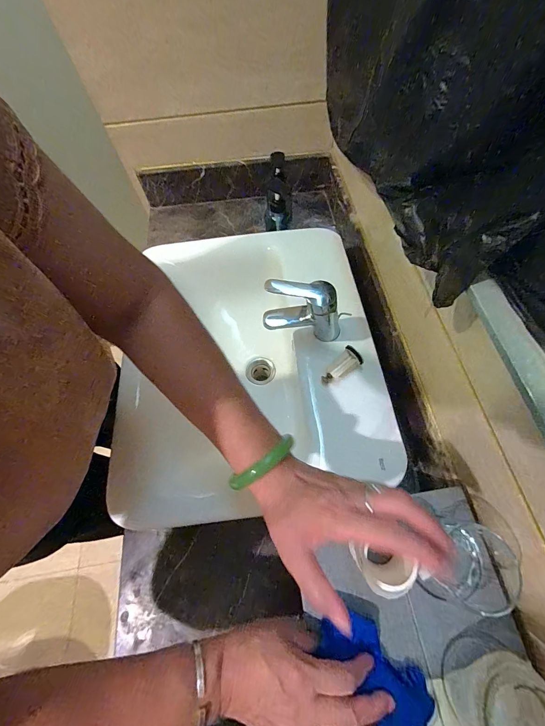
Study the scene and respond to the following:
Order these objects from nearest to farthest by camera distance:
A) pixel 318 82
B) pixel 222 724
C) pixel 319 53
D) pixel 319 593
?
1. pixel 319 593
2. pixel 222 724
3. pixel 319 53
4. pixel 318 82

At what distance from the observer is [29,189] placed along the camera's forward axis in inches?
7.17

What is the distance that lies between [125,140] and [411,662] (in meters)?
1.061

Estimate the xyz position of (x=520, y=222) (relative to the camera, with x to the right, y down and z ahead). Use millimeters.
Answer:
(197, -112, 230)

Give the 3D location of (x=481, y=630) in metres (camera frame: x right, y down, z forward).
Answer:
(0.217, 0.276, 0.315)

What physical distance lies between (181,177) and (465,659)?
1.045m

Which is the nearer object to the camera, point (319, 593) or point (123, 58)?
point (319, 593)

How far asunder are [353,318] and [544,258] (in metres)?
0.328

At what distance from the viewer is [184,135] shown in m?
0.753

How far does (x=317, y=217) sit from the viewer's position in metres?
0.818

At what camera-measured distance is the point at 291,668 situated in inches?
11.24

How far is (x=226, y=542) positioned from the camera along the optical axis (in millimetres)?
495

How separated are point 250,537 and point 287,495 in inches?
11.22

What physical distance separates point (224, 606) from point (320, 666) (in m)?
0.220

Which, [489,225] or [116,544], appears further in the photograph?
[116,544]

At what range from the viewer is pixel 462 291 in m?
0.291

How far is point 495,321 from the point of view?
25.8cm

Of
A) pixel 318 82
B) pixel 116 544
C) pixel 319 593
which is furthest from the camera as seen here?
pixel 116 544

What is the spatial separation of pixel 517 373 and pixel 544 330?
0.131ft

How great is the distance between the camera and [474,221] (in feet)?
0.863

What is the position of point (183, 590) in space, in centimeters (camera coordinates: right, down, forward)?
(-13.3, 34.1, 47.2)

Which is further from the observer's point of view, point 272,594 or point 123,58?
point 123,58

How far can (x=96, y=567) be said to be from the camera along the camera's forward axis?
1.083 meters
